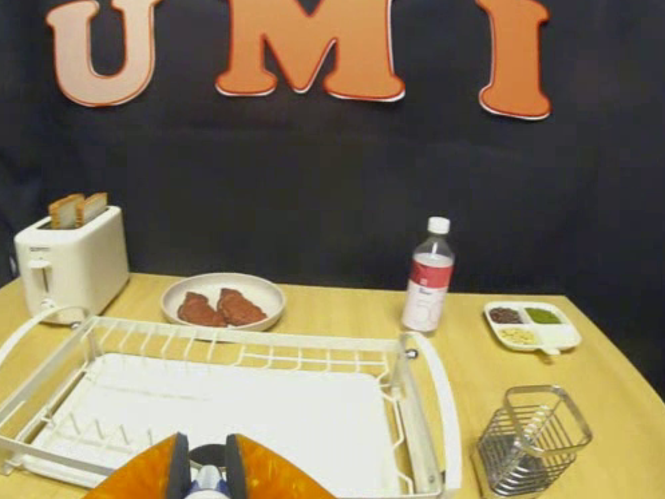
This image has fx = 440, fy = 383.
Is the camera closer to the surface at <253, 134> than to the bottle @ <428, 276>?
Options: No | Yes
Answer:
No
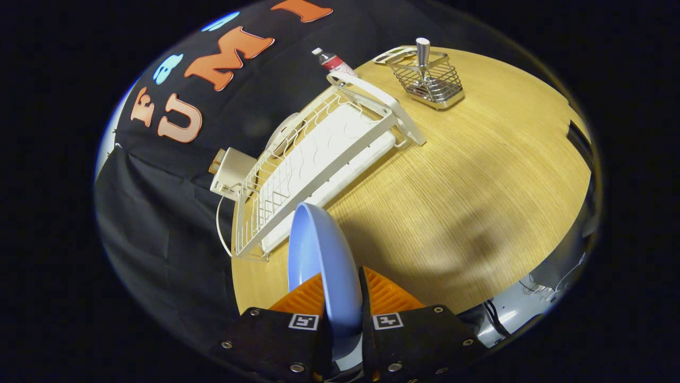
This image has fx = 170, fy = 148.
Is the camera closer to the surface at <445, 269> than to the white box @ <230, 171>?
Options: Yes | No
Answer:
Yes
